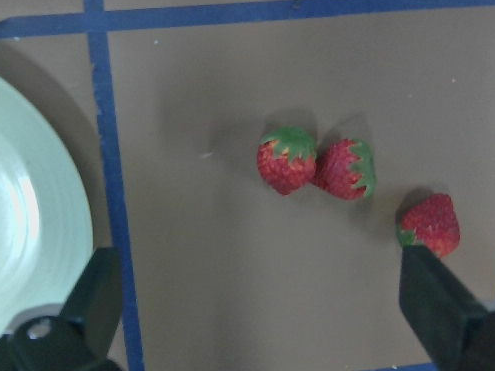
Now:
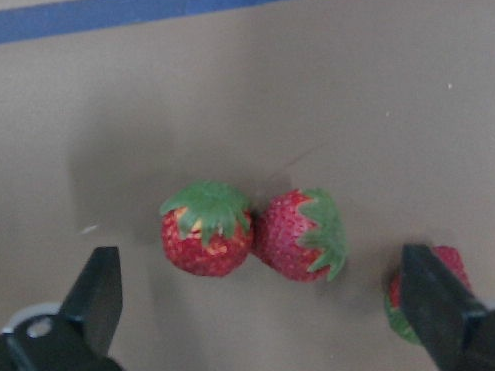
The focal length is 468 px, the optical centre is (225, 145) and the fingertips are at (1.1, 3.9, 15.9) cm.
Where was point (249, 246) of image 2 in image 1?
[314, 171]
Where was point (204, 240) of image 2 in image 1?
[289, 160]
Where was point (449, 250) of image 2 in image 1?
[444, 197]
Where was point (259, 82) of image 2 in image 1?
[330, 66]
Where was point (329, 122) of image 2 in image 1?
[371, 97]
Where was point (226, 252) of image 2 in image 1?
[302, 170]
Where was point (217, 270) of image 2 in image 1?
[294, 182]
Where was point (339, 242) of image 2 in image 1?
[373, 173]
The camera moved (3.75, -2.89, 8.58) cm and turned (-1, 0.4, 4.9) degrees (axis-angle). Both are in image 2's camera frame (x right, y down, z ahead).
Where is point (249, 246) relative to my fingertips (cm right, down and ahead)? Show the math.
Match in image 1: (314, 171)
Lens distortion: small
Corrected for the turn = (314, 171) rotated by (1, -0.4, -4.9) degrees = (312, 155)
Disparity in y = 155 − 246 = -91 px
Pixels from centre = 155 − 145 = 10 px
Depth = (focal length × move down − pixels from centre × move ahead) ÷ disparity = (468 × (-2.89) − 10 × 8.58) ÷ (-91) = (-1352.52 − 85.8) ÷ (-91) = -1438.32 ÷ (-91) = 15.8 cm
Right of the camera = (x − centre x) × depth ÷ focal length = (249 − 225) × 15.8 ÷ 468 = 0.8 cm
Down from the camera = (y − centre y) × depth ÷ focal length = (246 − 145) × 15.8 ÷ 468 = 3.4 cm
From the fingertips = (right, down, depth) − fingertips = (0.8, 3.4, 15.8) − (1.1, 3.9, 15.9) = (-0.3, -0.5, -0.1) cm
Between the fingers? yes
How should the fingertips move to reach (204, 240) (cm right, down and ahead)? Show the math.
Match in image 1: (289, 160)
Lens distortion: small
Corrected for the turn = (289, 160) rotated by (1, -0.4, -4.9) degrees = (286, 146)
Disparity in y = 146 − 240 = -94 px
Pixels from centre = 146 − 145 = 1 px
Depth = (focal length × move down − pixels from centre × move ahead) ÷ disparity = (468 × (-2.89) − 1 × 8.58) ÷ (-94) = (-1352.52 − 8.58) ÷ (-94) = -1361.1 ÷ (-94) = 14.5 cm
Right of the camera = (x − centre x) × depth ÷ focal length = (204 − 225) × 14.5 ÷ 468 = -0.7 cm
Down from the camera = (y − centre y) × depth ÷ focal length = (240 − 145) × 14.5 ÷ 468 = 2.9 cm
From the fingertips = (right, down, depth) − fingertips = (-0.7, 2.9, 14.5) − (1.1, 3.9, 15.9) = (-1.8, -1.0, -1.4) cm
Between the fingers? maybe
